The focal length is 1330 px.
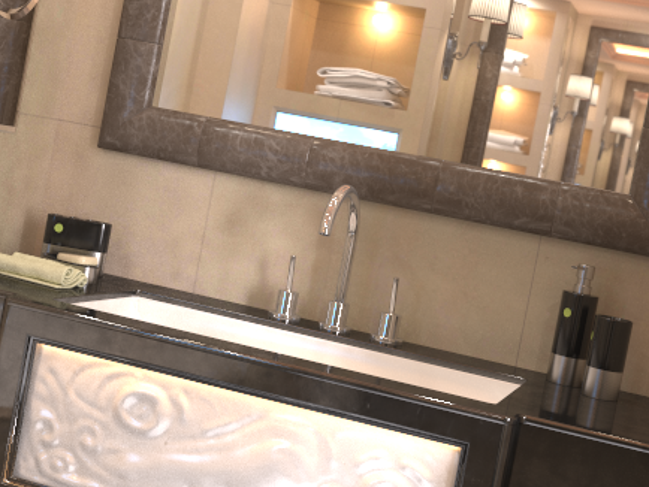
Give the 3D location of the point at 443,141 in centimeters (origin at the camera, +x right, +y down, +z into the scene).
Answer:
(22, -19, 242)

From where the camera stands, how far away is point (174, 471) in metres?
2.03

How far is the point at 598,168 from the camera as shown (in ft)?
7.66

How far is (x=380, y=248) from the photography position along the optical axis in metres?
2.47

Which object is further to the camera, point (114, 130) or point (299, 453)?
point (114, 130)

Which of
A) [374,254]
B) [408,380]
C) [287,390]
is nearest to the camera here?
[287,390]

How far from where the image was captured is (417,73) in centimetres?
243

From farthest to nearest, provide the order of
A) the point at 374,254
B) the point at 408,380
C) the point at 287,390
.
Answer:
the point at 374,254 > the point at 408,380 > the point at 287,390

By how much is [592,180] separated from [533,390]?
422 millimetres

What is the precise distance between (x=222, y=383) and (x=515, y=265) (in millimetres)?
668

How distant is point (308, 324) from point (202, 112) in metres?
0.47

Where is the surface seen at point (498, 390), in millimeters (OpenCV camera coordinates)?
(299, 252, 2278)

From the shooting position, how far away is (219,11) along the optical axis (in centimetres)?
254

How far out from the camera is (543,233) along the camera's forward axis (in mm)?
2359

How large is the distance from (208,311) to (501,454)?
0.75m

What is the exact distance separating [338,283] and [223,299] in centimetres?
27

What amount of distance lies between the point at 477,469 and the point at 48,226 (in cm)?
105

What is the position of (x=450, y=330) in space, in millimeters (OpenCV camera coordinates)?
(232, 160, 2435)

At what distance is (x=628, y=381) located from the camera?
7.69ft

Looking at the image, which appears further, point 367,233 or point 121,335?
point 367,233

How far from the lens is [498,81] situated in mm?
2386

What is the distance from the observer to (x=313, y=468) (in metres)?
1.97

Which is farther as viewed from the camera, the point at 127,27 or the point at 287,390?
the point at 127,27
